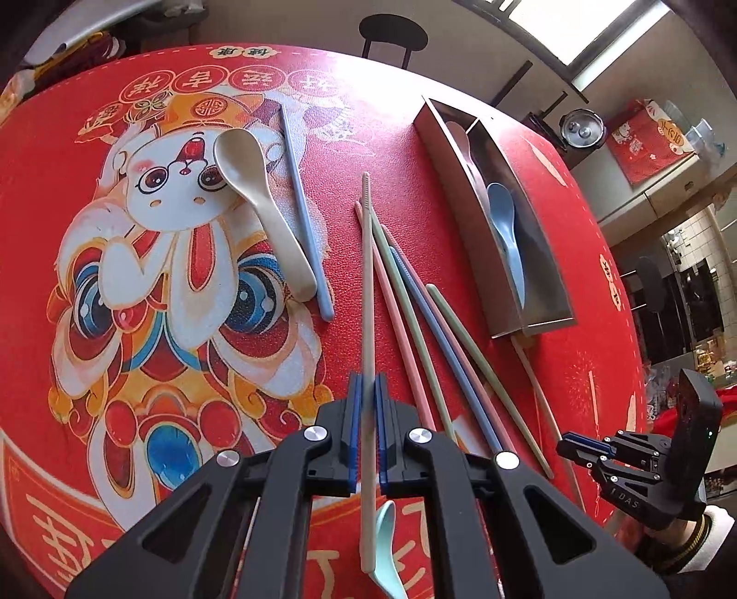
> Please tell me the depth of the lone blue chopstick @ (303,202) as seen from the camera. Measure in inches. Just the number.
7.5
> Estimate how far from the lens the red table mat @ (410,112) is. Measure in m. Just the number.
0.302
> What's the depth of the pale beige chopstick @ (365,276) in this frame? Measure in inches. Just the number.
5.8
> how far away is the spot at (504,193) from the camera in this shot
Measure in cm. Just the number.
26.8
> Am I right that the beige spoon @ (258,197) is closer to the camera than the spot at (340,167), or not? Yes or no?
yes
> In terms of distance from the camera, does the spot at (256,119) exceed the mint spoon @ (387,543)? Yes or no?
yes
